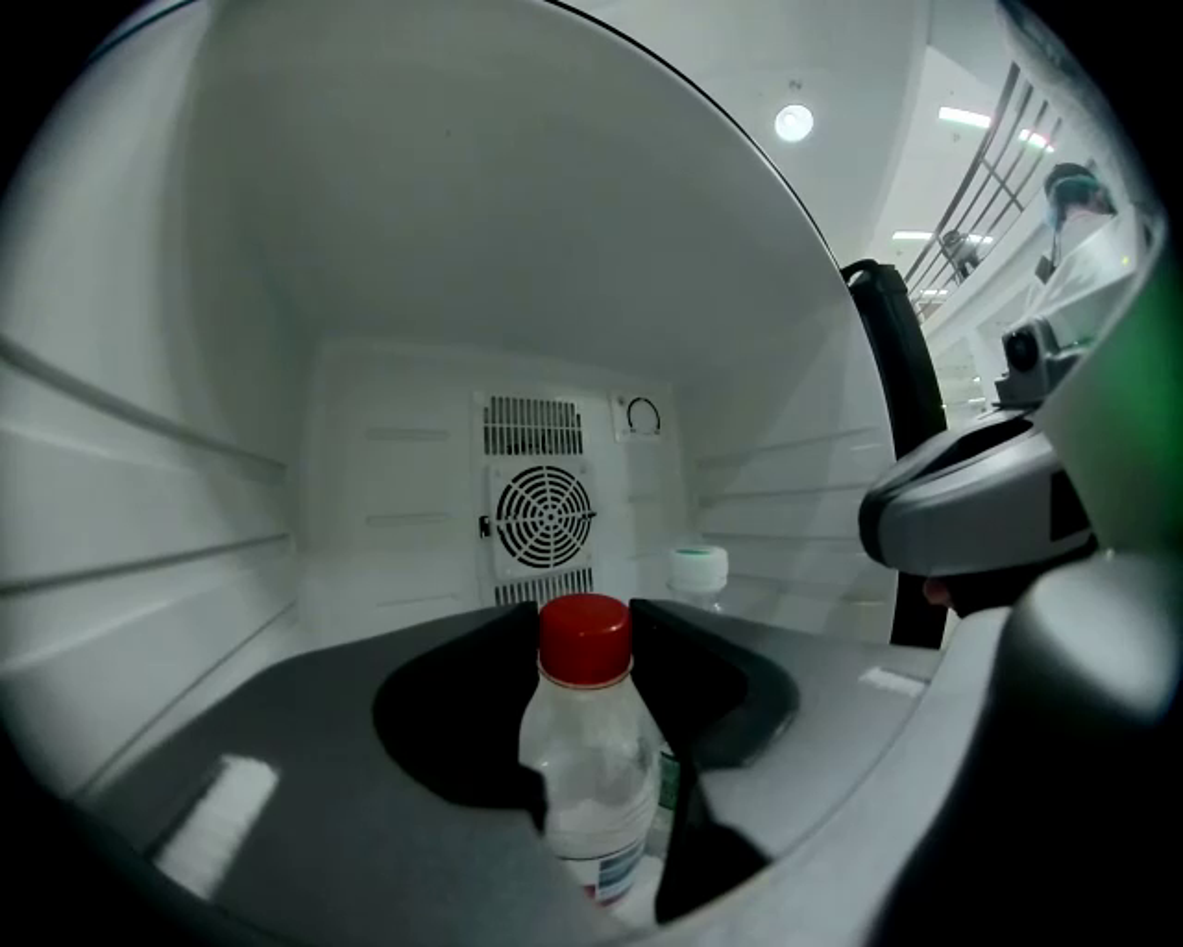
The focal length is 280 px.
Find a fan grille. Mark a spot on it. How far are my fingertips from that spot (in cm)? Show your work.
Where the fingertips would meet: pixel (601, 593), depth ≈ 11.0 cm
Fan grille: pixel (544, 507), depth ≈ 21.5 cm
Ahead = object depth − fingertip depth = 21.5 − 11.0 = 10.5 cm
Right of the fingertips ≈ -3.8 cm
Down from the fingertips ≈ -2.0 cm
Total distance = √(ahead² + right² + down²) = √(10.5² + (-3.8)² + (-2.0)²) = 11.3 cm
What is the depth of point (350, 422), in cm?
15.7
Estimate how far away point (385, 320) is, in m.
0.152
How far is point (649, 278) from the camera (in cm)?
14.7
